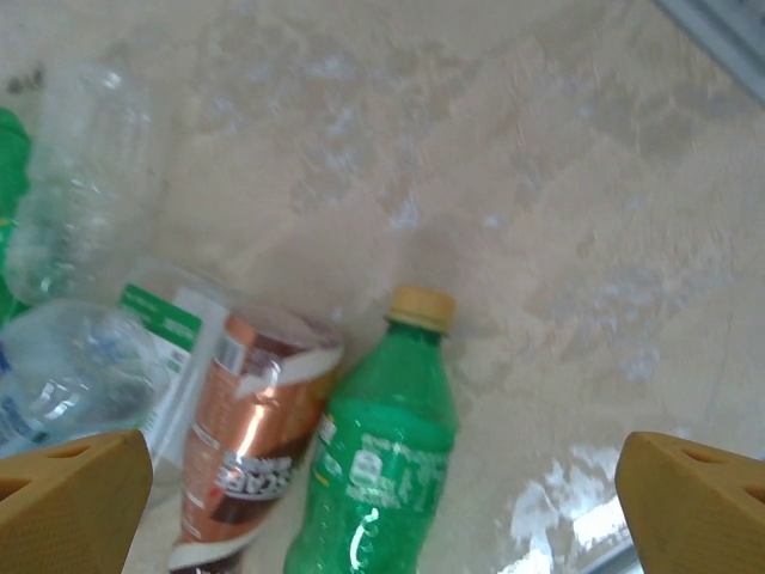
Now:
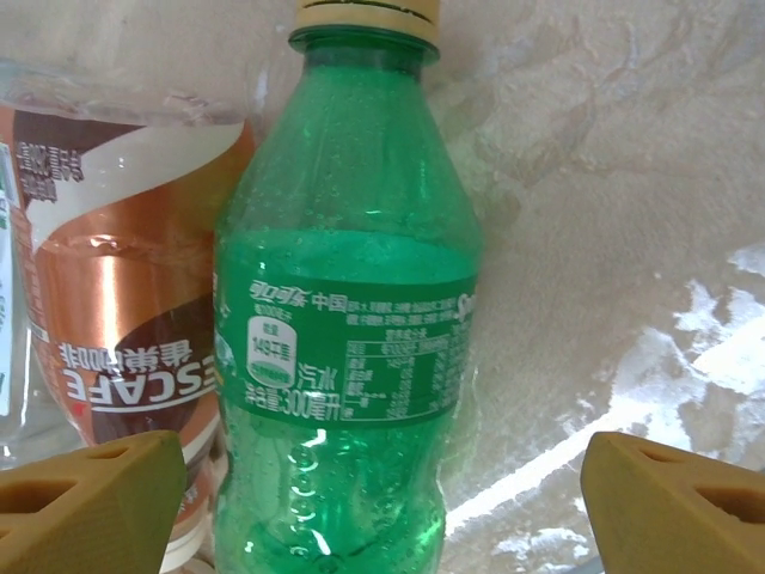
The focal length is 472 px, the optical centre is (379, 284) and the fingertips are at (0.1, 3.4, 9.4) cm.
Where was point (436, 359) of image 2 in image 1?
[437, 483]
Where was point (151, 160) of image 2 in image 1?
[309, 365]
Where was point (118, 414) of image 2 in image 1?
[240, 498]
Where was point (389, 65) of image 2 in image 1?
[426, 340]
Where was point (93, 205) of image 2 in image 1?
[277, 383]
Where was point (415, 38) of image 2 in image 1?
[439, 331]
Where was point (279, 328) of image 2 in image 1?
[372, 457]
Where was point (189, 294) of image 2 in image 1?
[298, 432]
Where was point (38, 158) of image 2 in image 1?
[262, 357]
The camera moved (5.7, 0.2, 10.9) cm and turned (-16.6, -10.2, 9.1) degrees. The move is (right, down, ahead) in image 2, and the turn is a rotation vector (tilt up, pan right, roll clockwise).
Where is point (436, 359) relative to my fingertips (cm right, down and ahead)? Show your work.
In image 1: (437, 483)
Lens distortion: small
Without the rotation = (437, 483) rotated by (16.6, 10.2, -9.1) degrees = (538, 323)
Disparity in x = 538 - 436 = 102 px
Pixels from centre = 538 - 379 = 159 px
Depth = (focal length * move right - pixels from centre * move ahead) / disparity = (472 * 5.7 - 159 * 10.9) / 102 = (2690.4 - 1733.1) / 102 = 957.3 / 102 = 9.4 cm
Right of the camera = (x - centre x) * depth / focal length = (436 - 379) * 9.4 / 472 = 1.1 cm
Down from the camera = (y - centre y) * depth / focal length = (359 - 284) * 9.4 / 472 = 1.5 cm
From the fingertips = (right, down, depth) - fingertips = (1.1, 1.5, 9.4) - (0.1, 3.4, 9.4) = (1.0, -1.9, 0.0) cm
If I closed now, would that point be between the fingertips? maybe
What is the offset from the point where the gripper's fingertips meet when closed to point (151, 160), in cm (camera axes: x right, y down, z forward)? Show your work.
In image 1: (309, 365)
Lens distortion: small
Without the rotation = (309, 365) rotated by (16.6, 10.2, -9.1) degrees = (397, 231)
Disparity in x = 397 - 151 = 246 px
Pixels from centre = 397 - 379 = 18 px
Depth = (focal length * move right - pixels from centre * move ahead) / disparity = (472 * 5.7 - 18 * 10.9) / 246 = (2690.4 - 196.2) / 246 = 2494.2 / 246 = 10.1 cm
Right of the camera = (x - centre x) * depth / focal length = (151 - 379) * 10.1 / 472 = -4.9 cm
Down from the camera = (y - centre y) * depth / focal length = (160 - 284) * 10.1 / 472 = -2.7 cm
From the fingertips = (right, down, depth) - fingertips = (-4.9, -2.7, 10.1) - (0.1, 3.4, 9.4) = (-5.0, -6.1, 0.7) cm
If I closed now, would that point be between the fingertips? no
